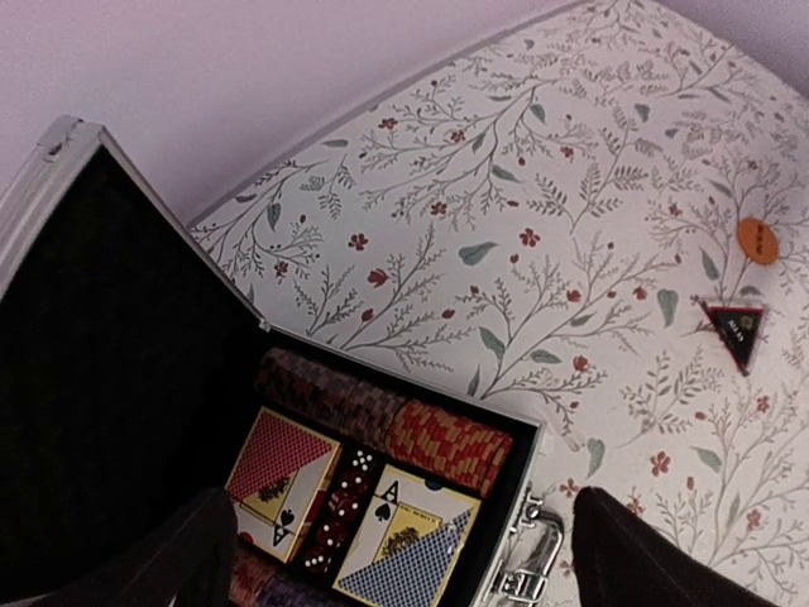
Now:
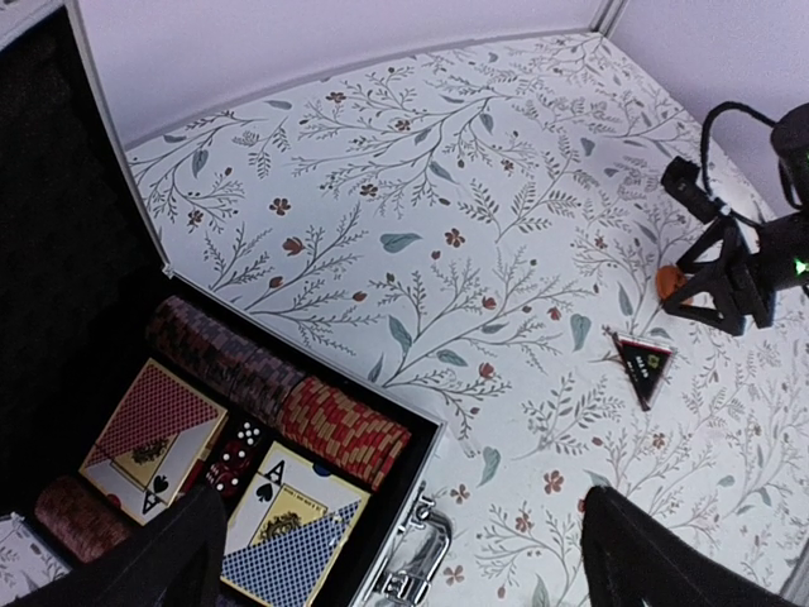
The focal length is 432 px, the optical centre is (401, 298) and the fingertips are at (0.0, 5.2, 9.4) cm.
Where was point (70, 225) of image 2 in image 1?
[162, 311]
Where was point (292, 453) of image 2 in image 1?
[404, 473]
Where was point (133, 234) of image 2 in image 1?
[224, 302]
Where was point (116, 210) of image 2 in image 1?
[204, 284]
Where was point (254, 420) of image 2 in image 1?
[366, 448]
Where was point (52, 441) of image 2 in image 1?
[184, 494]
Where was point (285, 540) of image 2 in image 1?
[405, 553]
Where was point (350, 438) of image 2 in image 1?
[454, 452]
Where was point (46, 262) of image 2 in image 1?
[150, 345]
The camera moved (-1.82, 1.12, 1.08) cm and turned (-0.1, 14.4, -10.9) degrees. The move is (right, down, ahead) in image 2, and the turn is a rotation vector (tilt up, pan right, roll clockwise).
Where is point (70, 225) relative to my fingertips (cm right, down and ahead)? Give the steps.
Match in image 1: (162, 311)
Lens distortion: too large to triangulate
Depth by eye ~ 15.6 cm
Right of the camera ~ -15.2 cm
Down from the camera ~ -3.3 cm
Offset = (right, down, depth) - fingertips = (-15.2, -3.3, 15.6) - (0.0, 5.2, 9.4) = (-15.2, -8.5, 6.2) cm
If I closed now, would that point be between the fingertips? no
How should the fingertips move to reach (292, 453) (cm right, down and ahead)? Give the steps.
Match in image 1: (404, 473)
Lens distortion: too large to triangulate
Depth by eye ~ 23.2 cm
Right of the camera ~ -6.2 cm
Down from the camera ~ 8.9 cm
Offset = (right, down, depth) - fingertips = (-6.2, 8.9, 23.2) - (0.0, 5.2, 9.4) = (-6.2, 3.7, 13.8) cm
If I closed now, would that point be between the fingertips? no
